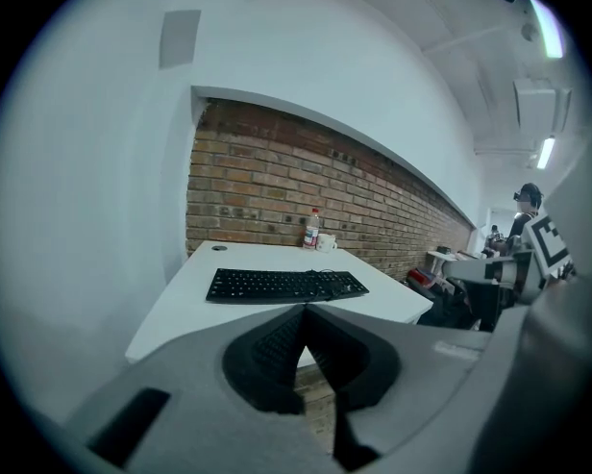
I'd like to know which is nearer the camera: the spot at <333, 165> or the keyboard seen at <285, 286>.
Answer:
The keyboard seen at <285, 286> sits closer.
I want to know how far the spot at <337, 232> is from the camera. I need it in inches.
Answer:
Close to 34.0 in.
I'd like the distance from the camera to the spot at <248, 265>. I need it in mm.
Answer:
It's about 488 mm away.
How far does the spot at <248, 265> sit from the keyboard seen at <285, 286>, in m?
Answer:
It comes to 0.188 m.
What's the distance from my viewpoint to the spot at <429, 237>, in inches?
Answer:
About 52.2 in.
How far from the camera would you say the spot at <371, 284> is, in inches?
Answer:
18.8 in from the camera.
